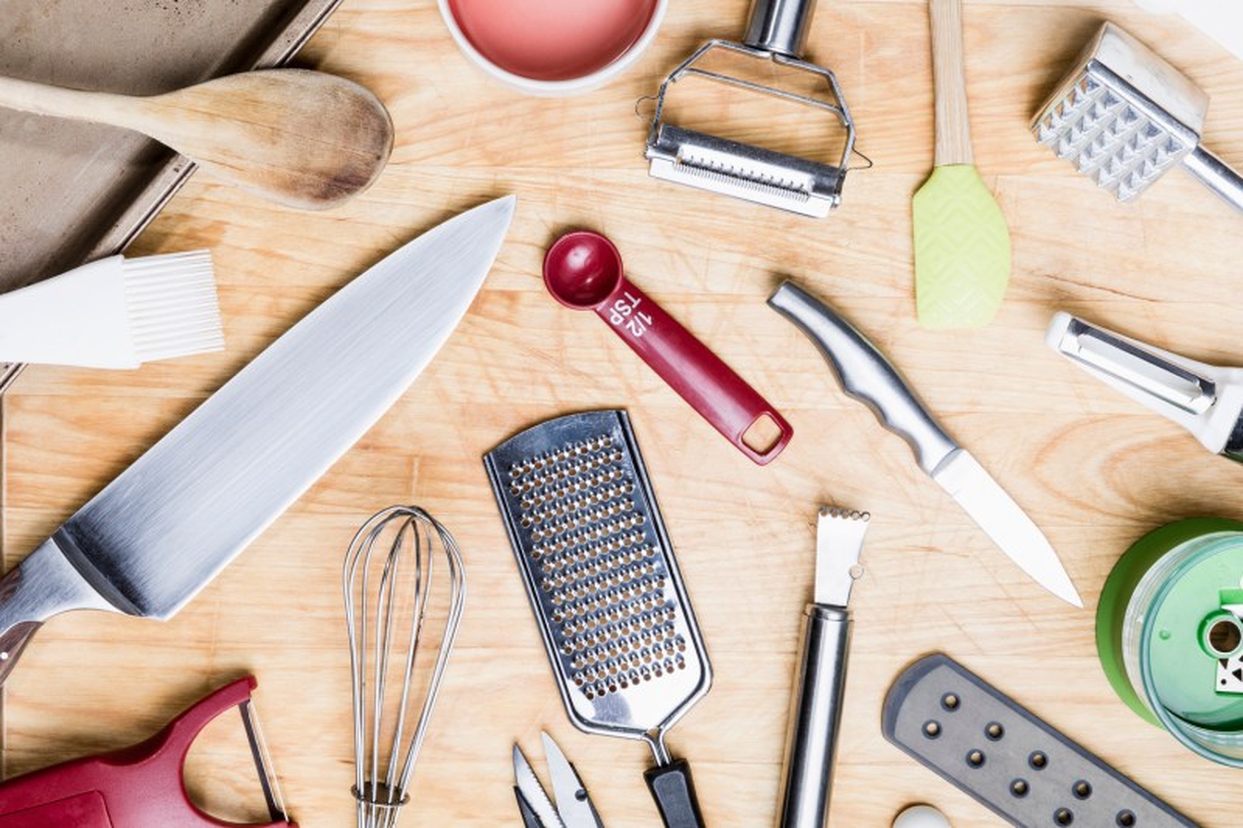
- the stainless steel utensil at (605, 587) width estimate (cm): 6.0
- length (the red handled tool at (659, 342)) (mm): 120
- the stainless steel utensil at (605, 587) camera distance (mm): 495
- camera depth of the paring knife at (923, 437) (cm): 48.5
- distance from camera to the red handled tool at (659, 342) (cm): 48.5
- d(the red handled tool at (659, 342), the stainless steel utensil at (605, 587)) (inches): 4.0
